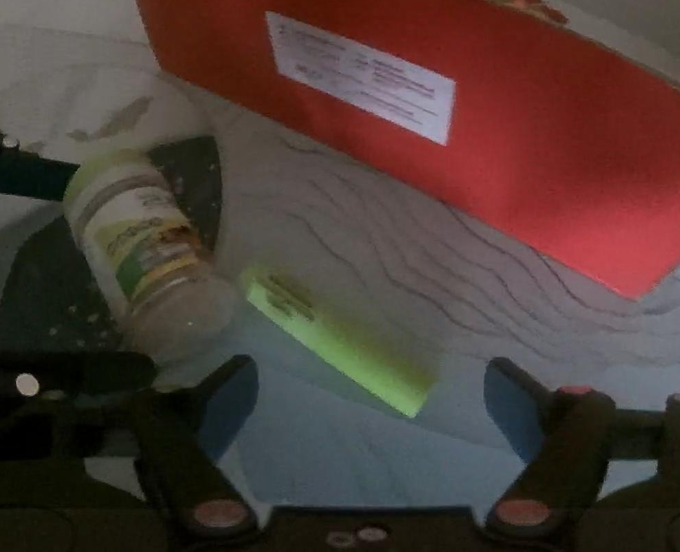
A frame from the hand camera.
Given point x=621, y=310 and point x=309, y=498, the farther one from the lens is point x=621, y=310.
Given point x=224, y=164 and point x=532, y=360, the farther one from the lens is point x=224, y=164.
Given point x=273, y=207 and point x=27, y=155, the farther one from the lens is point x=273, y=207.
